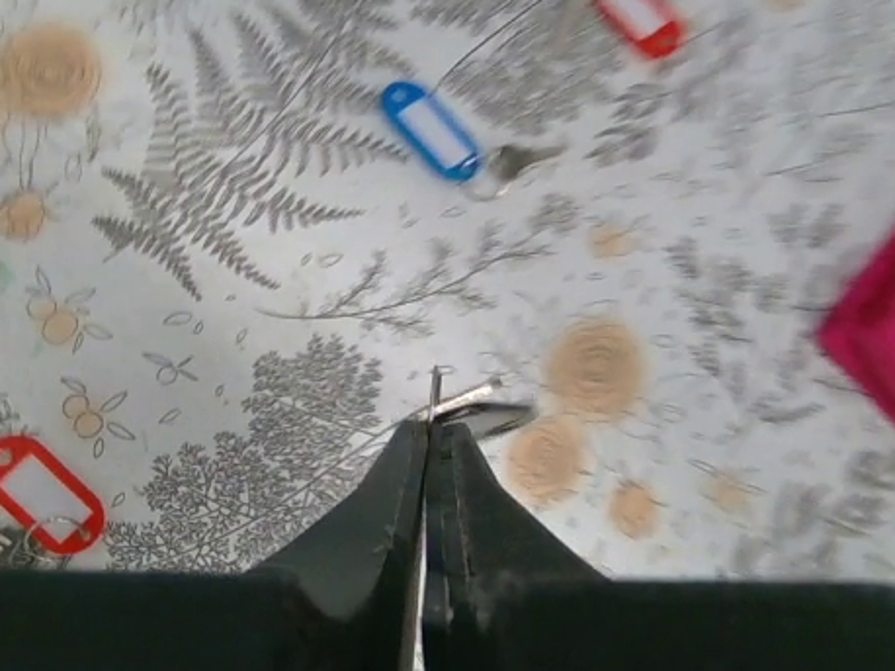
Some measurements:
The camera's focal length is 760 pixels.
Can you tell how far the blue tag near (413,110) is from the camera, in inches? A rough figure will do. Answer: 12
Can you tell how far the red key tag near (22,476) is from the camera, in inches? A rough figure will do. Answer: 10
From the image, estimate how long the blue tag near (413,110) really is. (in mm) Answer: 49
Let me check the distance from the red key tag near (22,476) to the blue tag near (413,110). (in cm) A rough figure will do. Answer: 19
